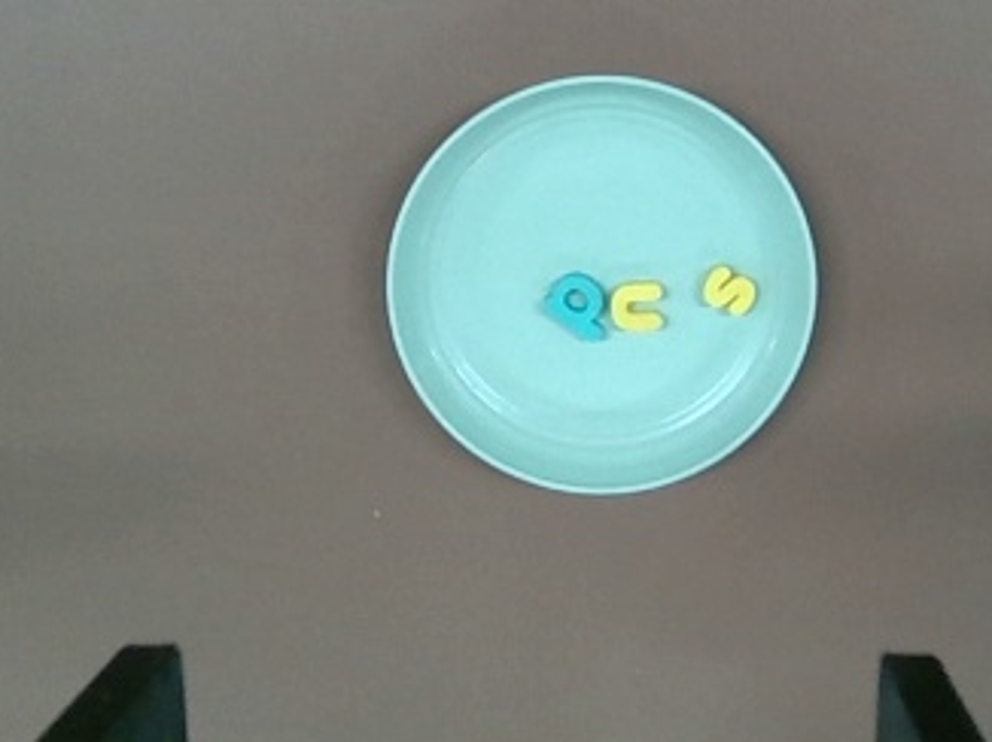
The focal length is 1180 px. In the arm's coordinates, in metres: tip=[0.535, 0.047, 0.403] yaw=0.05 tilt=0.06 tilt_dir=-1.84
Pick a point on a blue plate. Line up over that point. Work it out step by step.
Blue plate: pixel (616, 183)
Spot straight below the gripper: (602, 235)
Offset right in the image ≈ 0.007 m
Offset up in the image ≈ 0.024 m
Image right, in the arm's axes = (cos(yaw), sin(yaw)) = (cos(0.05), sin(0.05)) = (0.999, 0.050)
Image up, in the arm's axes = (-sin(yaw), cos(yaw)) = (-0.050, 0.999)
Move = offset right · image right + offset up · image up = 0.007 · (0.999, 0.050) + 0.024 · (-0.050, 0.999) = (0.006, 0.024) m
Goal = tip + move = (0.535, 0.047) + (0.006, 0.024) = (0.541, 0.071) m
Length of the move = √(0.006² + 0.024²) = 0.025 m
Lined up already (within 0.02 m)? 0.025 ≥ 0.02, so no
